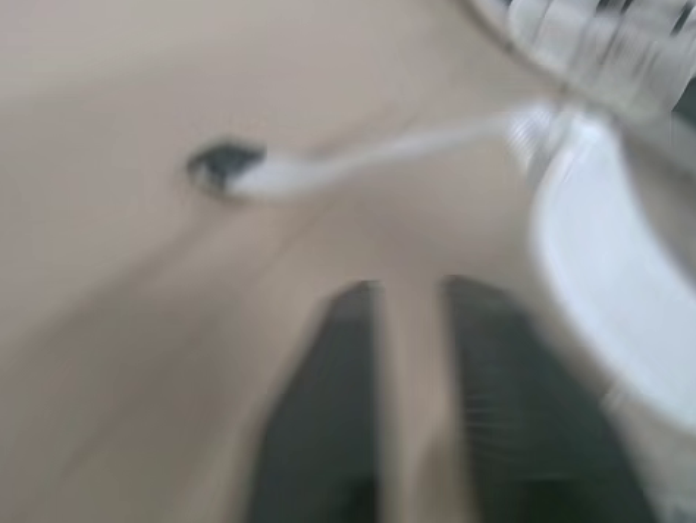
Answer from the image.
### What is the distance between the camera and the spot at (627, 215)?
14.8 centimetres

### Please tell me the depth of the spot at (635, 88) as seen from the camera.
31.8 centimetres

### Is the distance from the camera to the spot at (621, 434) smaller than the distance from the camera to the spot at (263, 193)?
Yes

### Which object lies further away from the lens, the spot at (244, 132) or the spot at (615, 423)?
The spot at (244, 132)

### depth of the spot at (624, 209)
14.9 centimetres

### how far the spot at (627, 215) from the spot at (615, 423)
9.9 centimetres

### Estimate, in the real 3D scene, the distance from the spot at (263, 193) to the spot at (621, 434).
15.0 centimetres

